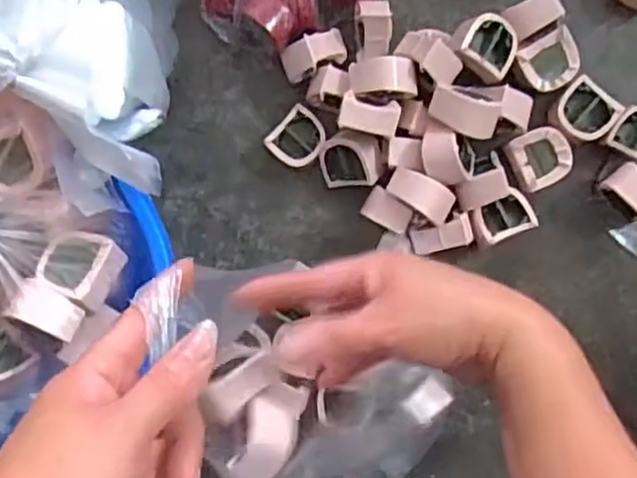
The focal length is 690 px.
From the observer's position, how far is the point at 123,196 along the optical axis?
43.9 cm

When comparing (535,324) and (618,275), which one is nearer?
(535,324)

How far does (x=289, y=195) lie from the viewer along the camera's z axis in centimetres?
59.8

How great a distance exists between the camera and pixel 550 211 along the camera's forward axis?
1.963ft

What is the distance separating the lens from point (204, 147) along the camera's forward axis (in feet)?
1.96

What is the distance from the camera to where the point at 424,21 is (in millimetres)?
599

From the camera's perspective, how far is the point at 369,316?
0.35m

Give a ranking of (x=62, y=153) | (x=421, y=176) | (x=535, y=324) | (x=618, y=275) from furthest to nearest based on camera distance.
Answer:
1. (x=618, y=275)
2. (x=421, y=176)
3. (x=62, y=153)
4. (x=535, y=324)

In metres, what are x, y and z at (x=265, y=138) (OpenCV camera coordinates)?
(-0.044, -0.084, 0.581)

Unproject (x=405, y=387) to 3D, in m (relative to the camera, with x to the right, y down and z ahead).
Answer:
(0.069, 0.118, 0.555)

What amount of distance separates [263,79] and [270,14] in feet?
0.21

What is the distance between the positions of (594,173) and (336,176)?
214 millimetres

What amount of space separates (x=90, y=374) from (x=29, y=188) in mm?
200

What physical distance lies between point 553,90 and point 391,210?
0.533 ft

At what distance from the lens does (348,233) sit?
597mm

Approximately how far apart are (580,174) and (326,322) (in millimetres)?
330

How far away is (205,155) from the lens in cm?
59.9

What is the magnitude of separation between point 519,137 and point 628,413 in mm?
257

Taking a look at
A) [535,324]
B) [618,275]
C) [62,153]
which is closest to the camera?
[535,324]

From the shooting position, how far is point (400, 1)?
23.41 inches

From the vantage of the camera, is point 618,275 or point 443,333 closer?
point 443,333

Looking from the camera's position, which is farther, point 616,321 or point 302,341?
point 616,321

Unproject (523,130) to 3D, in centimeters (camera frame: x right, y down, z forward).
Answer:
(16.5, -8.7, 56.4)
